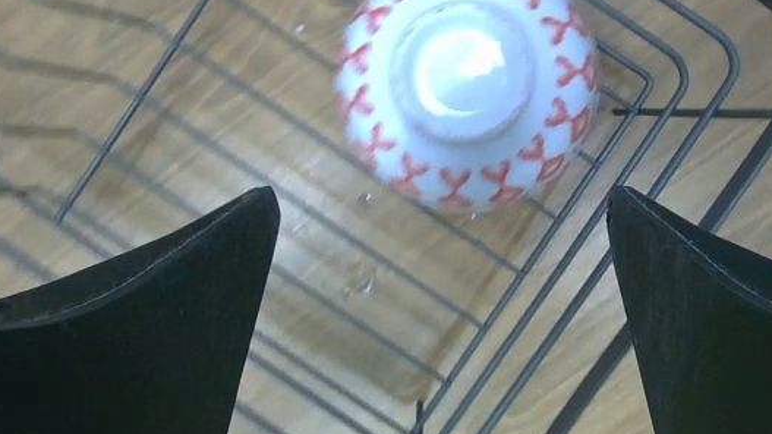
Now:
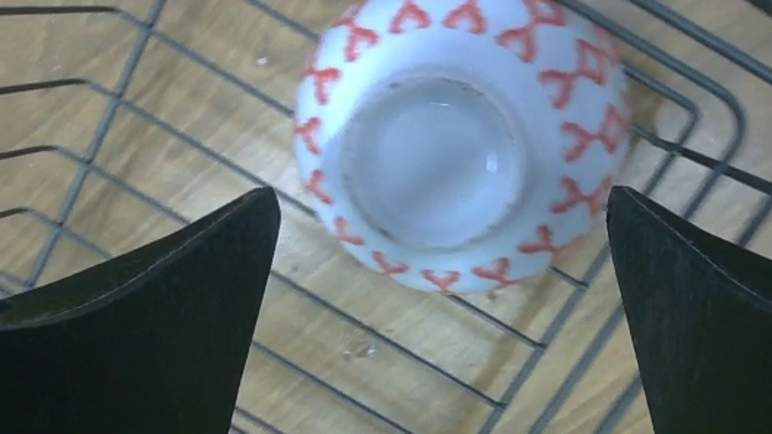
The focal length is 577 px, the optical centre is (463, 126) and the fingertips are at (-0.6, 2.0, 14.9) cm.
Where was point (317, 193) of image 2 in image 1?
[359, 106]
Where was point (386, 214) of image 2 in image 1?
[422, 109]
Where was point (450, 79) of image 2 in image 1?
[480, 10]
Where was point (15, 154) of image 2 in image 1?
[76, 87]
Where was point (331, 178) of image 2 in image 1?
[377, 86]
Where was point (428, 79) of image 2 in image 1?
[464, 9]
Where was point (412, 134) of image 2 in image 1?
[449, 48]
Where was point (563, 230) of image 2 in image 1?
[552, 144]
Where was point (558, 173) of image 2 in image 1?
[552, 94]
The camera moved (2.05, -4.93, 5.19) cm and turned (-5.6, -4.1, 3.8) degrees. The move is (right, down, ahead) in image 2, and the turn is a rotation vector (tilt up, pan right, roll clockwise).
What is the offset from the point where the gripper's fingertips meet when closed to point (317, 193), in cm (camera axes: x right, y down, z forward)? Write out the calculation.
Match in image 1: (359, 106)
Lens distortion: small
Corrected for the turn = (359, 106) rotated by (5.6, 4.1, -3.8) degrees = (398, 55)
Disparity in y = 55 − 193 = -138 px
Pixels from centre = 55 − 126 = -71 px
Depth = (focal length × move down − pixels from centre × move ahead) ÷ disparity = (577 × (-4.93) − (-71) × 5.19) ÷ (-138) = (-2844.61 − (-368.49)) ÷ (-138) = -2476.12 ÷ (-138) = 17.9 cm
Right of the camera = (x − centre x) × depth ÷ focal length = (317 − 463) × 17.9 ÷ 577 = -4.5 cm
Down from the camera = (y − centre y) × depth ÷ focal length = (193 − 126) × 17.9 ÷ 577 = 2.1 cm
Offset = (right, down, depth) − fingertips = (-4.5, 2.1, 17.9) − (-0.6, 2.0, 14.9) = (-3.9, 0.1, 3.0) cm
Is that point where the fingertips would close? no
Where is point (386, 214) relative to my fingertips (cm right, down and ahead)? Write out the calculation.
Match in image 1: (422, 109)
Lens distortion: small
Corrected for the turn = (422, 109) rotated by (5.6, 4.1, -3.8) degrees = (460, 54)
Disparity in y = 54 − 214 = -160 px
Pixels from centre = 54 − 126 = -72 px
Depth = (focal length × move down − pixels from centre × move ahead) ÷ disparity = (577 × (-4.93) − (-72) × 5.19) ÷ (-160) = (-2844.61 − (-373.68)) ÷ (-160) = -2470.93 ÷ (-160) = 15.4 cm
Right of the camera = (x − centre x) × depth ÷ focal length = (386 − 463) × 15.4 ÷ 577 = -2.1 cm
Down from the camera = (y − centre y) × depth ÷ focal length = (214 − 126) × 15.4 ÷ 577 = 2.3 cm
Offset = (right, down, depth) − fingertips = (-2.1, 2.3, 15.4) − (-0.6, 2.0, 14.9) = (-1.5, 0.3, 0.5) cm
Is that point where the fingertips would close? yes
